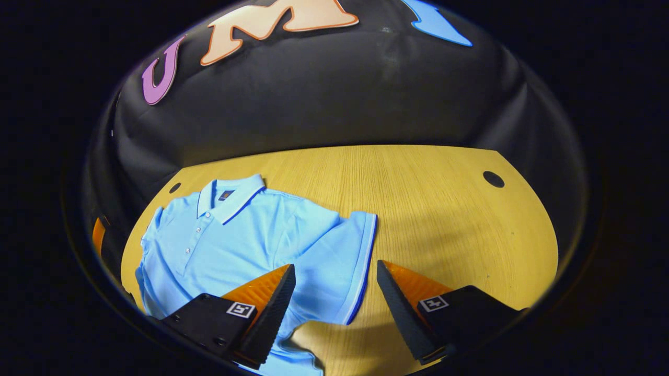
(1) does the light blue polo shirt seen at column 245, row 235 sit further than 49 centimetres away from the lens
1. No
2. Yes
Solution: 1
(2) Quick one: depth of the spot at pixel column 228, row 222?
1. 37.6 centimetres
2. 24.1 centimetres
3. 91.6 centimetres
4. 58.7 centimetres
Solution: 2
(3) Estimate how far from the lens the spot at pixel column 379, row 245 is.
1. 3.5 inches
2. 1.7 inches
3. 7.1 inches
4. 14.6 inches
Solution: 3
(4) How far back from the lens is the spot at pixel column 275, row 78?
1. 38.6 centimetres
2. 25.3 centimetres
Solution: 2
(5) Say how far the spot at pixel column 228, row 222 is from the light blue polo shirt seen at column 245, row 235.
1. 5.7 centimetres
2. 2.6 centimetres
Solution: 1
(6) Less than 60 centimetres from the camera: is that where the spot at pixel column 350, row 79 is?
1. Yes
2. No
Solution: 1
